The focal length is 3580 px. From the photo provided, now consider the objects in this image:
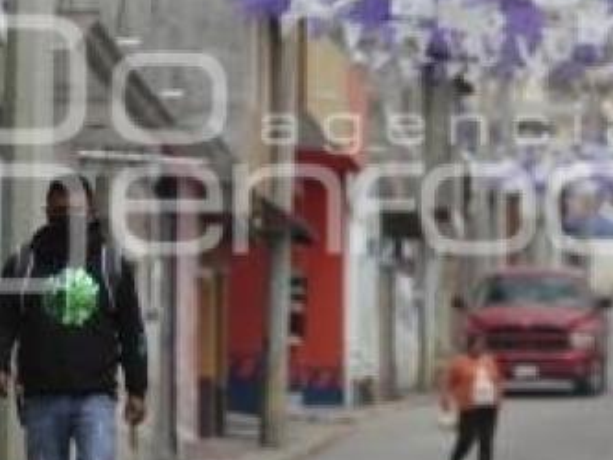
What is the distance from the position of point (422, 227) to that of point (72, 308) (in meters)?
57.0

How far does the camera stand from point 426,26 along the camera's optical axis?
181 ft

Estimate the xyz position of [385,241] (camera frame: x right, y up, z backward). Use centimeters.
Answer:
(156, -24, -7077)

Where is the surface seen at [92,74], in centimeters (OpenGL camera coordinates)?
(-222, 162, -3719)

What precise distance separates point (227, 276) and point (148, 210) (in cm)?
1123

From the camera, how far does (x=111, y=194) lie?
3788 cm

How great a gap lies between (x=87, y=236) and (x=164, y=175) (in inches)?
1024

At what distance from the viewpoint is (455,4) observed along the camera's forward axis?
5353 cm

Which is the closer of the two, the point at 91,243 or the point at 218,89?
the point at 91,243

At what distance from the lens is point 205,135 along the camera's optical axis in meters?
44.3

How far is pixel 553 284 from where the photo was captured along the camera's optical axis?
6228cm

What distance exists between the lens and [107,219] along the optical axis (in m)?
37.0

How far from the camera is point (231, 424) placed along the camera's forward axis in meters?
53.5

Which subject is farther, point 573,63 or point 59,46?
point 573,63

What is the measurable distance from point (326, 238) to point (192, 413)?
639 inches

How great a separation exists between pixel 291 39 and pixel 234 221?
2983 millimetres

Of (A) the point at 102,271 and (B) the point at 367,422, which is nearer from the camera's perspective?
(A) the point at 102,271

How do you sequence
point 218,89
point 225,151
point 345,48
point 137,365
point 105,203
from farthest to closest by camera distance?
point 345,48 > point 218,89 > point 225,151 > point 105,203 > point 137,365

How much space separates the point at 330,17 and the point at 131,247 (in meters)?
7.78

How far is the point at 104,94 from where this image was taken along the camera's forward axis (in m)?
37.1

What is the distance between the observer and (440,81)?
247 feet

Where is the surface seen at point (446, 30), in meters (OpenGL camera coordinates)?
(2.15, 3.08, -55.10)

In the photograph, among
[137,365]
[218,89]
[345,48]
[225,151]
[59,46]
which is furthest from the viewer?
[345,48]
